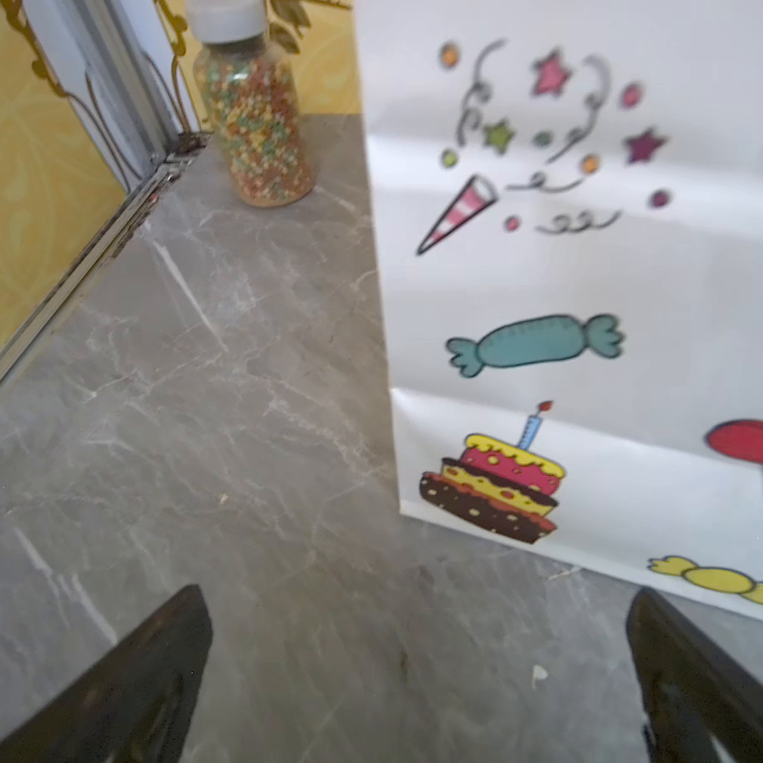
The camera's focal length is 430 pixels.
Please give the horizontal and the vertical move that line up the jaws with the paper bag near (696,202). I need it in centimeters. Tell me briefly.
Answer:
Approximately 4.7 centimeters to the right and 7.9 centimeters up.
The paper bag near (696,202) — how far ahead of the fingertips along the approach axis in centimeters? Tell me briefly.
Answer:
Approximately 1.2 centimeters.
